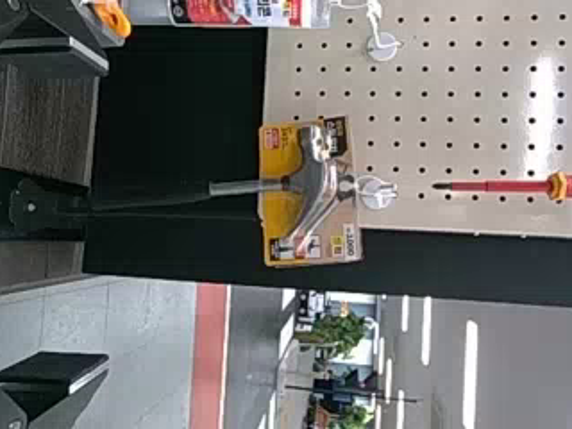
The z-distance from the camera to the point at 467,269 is 45.4 cm.
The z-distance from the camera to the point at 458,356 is 382.1 cm.
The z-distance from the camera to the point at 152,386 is 236.4 cm.
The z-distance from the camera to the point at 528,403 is 297.0 cm.
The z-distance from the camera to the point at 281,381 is 556.8 cm.
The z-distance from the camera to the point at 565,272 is 43.7 cm.
